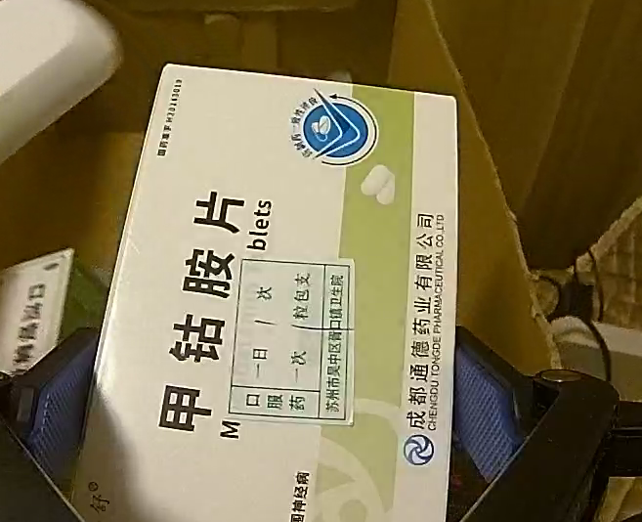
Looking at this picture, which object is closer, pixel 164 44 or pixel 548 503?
pixel 548 503

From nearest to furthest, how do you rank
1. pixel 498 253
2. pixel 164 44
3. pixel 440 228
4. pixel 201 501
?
1. pixel 201 501
2. pixel 440 228
3. pixel 498 253
4. pixel 164 44

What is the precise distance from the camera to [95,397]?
0.405 ft

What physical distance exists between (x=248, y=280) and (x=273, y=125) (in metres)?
0.03

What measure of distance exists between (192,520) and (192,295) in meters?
0.04

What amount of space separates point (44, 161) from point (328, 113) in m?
0.29

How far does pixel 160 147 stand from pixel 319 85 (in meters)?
0.04

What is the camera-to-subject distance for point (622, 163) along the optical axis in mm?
835

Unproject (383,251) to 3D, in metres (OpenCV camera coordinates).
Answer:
(0.012, -0.002, 0.137)

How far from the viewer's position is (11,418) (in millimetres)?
97

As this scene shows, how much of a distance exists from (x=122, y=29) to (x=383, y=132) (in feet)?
0.90

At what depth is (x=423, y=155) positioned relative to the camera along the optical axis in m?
0.15

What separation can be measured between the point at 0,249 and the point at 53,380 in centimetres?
24.2

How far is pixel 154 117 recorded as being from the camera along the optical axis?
145mm

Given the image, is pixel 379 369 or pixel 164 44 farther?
pixel 164 44

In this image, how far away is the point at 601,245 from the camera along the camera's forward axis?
0.81 m

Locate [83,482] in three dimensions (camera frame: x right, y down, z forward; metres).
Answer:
(-0.040, 0.039, 0.118)

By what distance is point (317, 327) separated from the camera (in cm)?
13.0

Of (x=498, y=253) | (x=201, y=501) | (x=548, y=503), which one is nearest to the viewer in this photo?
(x=548, y=503)

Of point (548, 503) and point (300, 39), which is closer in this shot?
point (548, 503)

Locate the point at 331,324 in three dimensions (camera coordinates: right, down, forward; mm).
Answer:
(2, 11, 131)

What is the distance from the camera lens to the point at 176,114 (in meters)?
0.15

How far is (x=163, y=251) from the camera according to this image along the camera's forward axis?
134 millimetres
